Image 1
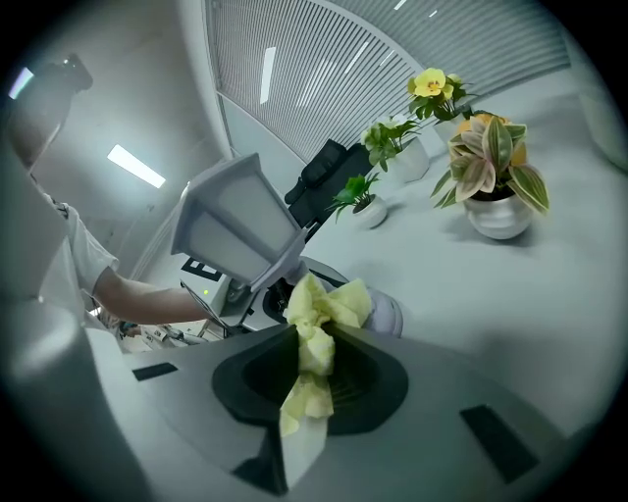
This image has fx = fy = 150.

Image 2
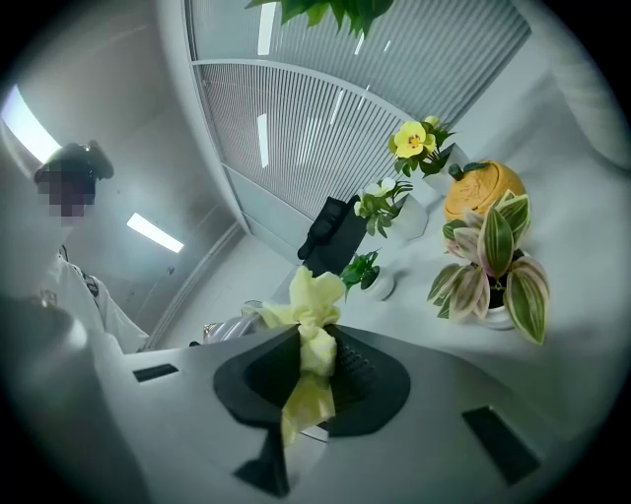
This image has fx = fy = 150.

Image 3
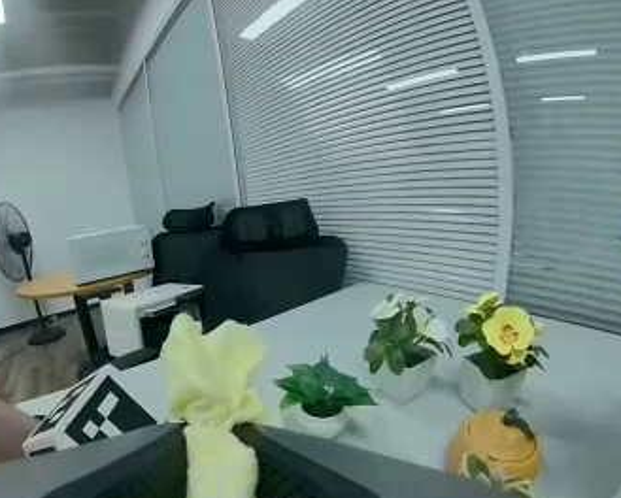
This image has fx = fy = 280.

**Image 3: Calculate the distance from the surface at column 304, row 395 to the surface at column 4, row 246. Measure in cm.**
310.4

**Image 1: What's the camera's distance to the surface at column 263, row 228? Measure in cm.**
7.6

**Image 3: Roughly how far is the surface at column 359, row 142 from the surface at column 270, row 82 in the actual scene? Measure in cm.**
51.6

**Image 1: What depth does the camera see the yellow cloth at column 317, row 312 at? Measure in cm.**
10.4

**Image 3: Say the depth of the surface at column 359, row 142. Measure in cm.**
95.7

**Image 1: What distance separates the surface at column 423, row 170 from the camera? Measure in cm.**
23.2

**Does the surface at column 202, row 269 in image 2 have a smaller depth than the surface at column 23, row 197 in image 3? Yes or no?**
No

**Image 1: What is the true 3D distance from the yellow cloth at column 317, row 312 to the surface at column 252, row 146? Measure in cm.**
219.0

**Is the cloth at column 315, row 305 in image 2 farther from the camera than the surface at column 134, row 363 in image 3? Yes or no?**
No

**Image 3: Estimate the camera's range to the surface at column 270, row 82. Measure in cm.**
115.4

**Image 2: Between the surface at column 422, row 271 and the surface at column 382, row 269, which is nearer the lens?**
surface at column 422, row 271

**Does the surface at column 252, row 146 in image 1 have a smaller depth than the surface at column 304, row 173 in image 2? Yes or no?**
No

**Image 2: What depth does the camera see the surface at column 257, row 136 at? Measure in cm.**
92.5

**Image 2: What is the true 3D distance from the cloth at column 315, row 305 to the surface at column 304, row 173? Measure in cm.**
109.1

